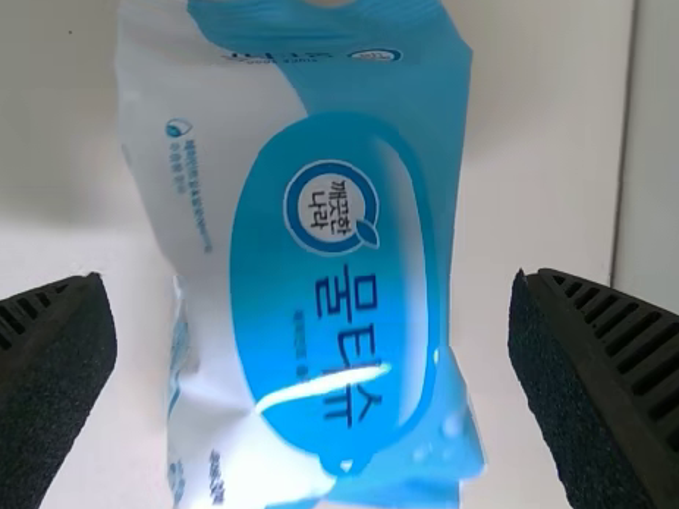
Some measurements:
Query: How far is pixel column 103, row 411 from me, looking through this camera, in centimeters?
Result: The distance from the camera to pixel column 103, row 411 is 17.5 centimeters.
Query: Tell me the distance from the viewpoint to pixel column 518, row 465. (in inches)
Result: Measured from the camera, pixel column 518, row 465 is 8.5 inches away.
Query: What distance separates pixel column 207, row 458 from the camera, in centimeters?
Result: The z-distance from the camera to pixel column 207, row 458 is 12.4 centimeters.
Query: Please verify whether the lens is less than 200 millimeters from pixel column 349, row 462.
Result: Yes
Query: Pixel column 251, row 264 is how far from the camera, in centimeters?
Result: The range from the camera to pixel column 251, row 264 is 11.4 centimeters.
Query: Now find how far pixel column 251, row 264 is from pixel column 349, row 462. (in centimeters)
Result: A string stretched from pixel column 349, row 462 to pixel column 251, row 264 would measure 5.0 centimeters.
